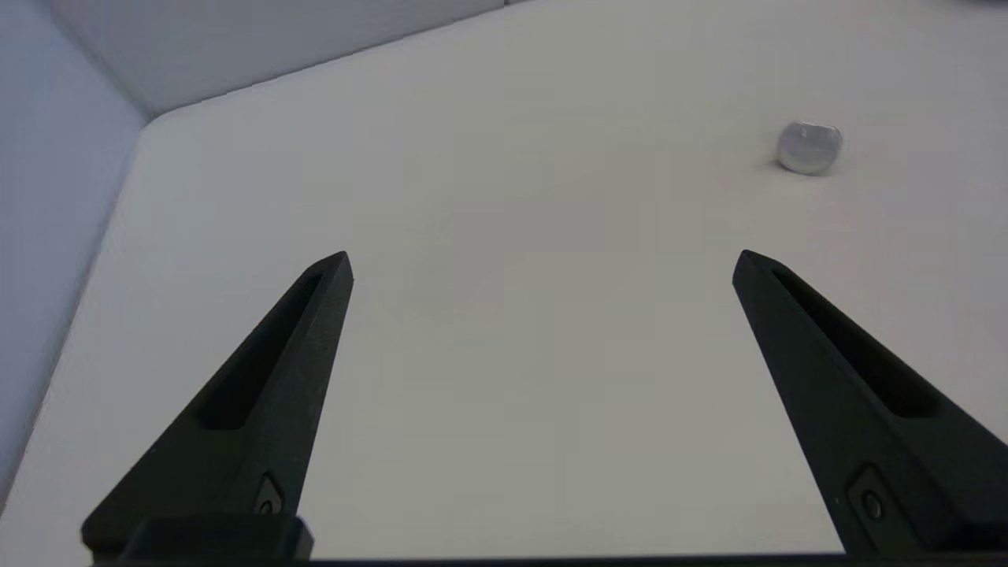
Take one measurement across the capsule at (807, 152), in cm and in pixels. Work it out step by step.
True size ≈ 3.1 cm
Edge pixels: (804, 174), (813, 123)
Size in pixels = √((813 − 804)² + (174 − 123)²) = 52 px
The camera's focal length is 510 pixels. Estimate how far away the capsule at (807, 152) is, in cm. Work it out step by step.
Distance = focal length × true size ÷ size in pixels = 510 × 3.1 ÷ 52 = 30.4 cm
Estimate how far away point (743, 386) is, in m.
0.265
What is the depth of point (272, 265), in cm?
38.7
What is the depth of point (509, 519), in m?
0.252
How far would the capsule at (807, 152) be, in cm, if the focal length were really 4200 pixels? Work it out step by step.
Distance = focal length × true size ÷ size in pixels = 4200 × 3.1 ÷ 52 = 250.4 cm
